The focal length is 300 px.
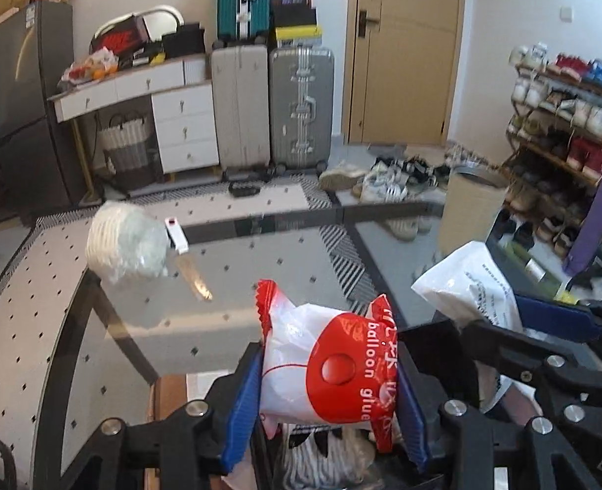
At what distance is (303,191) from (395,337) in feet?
4.96

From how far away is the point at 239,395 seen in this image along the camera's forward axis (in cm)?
8.1

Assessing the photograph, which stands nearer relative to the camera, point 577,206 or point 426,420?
point 426,420

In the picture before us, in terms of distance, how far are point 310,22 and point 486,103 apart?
1398mm

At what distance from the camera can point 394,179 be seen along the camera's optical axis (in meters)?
1.50

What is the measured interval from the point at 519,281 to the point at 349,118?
202.9cm

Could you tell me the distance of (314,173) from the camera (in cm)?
176.5

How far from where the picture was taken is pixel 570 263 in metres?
1.00

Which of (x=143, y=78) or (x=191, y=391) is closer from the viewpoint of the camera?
(x=191, y=391)

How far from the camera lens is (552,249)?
3.829ft

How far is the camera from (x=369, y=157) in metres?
1.99

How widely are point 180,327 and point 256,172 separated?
151.2 centimetres

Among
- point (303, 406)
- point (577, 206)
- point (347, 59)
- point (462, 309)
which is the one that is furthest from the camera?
point (347, 59)

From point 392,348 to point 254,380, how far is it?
5.0 cm

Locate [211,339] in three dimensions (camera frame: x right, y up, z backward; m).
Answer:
(-0.100, -0.101, -0.310)

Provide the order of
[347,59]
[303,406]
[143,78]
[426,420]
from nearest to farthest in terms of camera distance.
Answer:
1. [426,420]
2. [303,406]
3. [143,78]
4. [347,59]

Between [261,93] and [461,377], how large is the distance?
1618 millimetres

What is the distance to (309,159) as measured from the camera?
68.26 inches

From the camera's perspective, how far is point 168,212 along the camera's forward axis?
1448 millimetres

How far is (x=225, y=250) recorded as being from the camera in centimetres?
44.5

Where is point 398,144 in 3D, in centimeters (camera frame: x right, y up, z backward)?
(78.7, 84.4, -231.6)

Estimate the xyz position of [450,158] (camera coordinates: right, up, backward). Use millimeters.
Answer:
(1048, 637, -1926)

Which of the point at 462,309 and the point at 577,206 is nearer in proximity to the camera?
the point at 462,309
